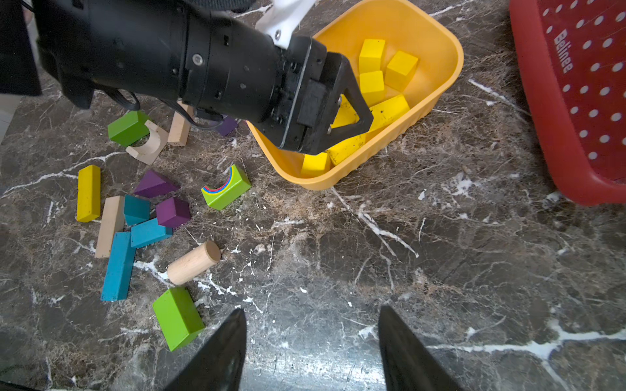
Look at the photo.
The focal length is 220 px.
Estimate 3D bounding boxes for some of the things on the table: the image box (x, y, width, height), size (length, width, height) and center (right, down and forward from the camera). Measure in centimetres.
- wooden cylinder: [167, 241, 54, 44], [6.3, 2.7, 3.1], [-15.3, 8.5, 29.1] cm
- green block: [201, 165, 50, 45], [6.1, 3.0, 2.9], [-11.9, -0.9, 31.1] cm
- purple block: [156, 197, 35, 31], [3.3, 3.1, 3.0], [-20.0, 2.6, 31.9] cm

